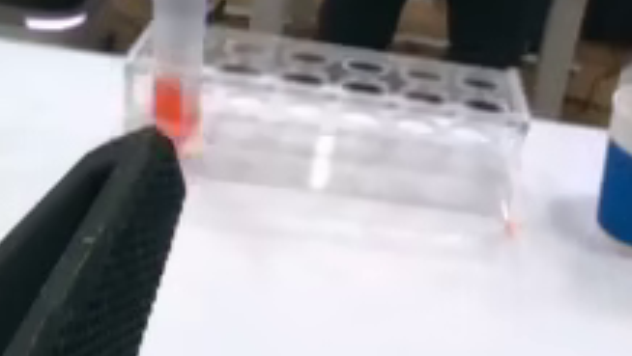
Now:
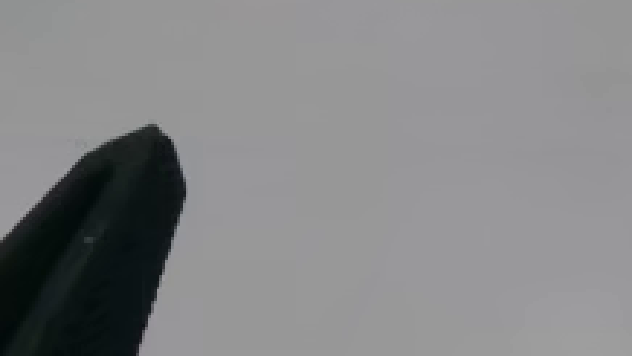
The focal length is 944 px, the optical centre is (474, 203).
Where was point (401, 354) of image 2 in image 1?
out of view
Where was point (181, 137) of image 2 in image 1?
out of view
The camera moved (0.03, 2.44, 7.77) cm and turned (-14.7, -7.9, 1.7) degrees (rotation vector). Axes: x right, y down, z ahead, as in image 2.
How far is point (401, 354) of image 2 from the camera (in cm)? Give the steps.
Match in image 1: out of view, so can't triangulate
Estimated depth ≈ 27.3 cm
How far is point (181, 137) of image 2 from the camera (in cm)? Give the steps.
Match in image 1: out of view, so can't triangulate
Estimated depth ≈ 33.1 cm
